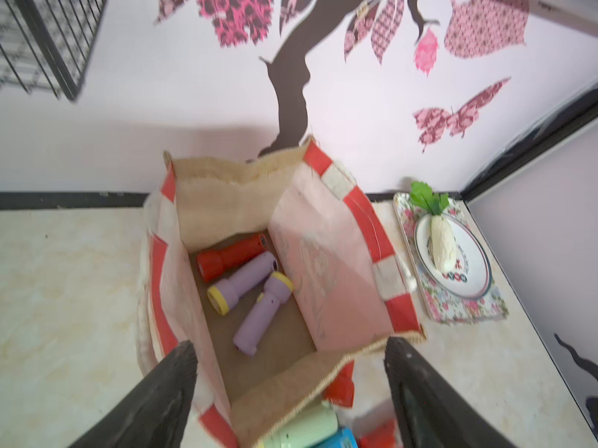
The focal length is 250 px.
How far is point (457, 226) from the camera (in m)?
0.63
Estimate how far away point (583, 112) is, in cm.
54.6
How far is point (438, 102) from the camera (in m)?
0.48
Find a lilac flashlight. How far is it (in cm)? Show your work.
Location: (243, 281)
Edges: (213, 304), (274, 257)
Size in pixels = sqrt((274 - 213)**2 + (304 - 257)**2) = 77 px
True size ~ 12.1 cm
Distance = focal length * true size / size in pixels = 250 * 12.1 / 77 = 39.3 cm
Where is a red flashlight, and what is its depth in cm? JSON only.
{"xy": [233, 256], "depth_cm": 41.5}
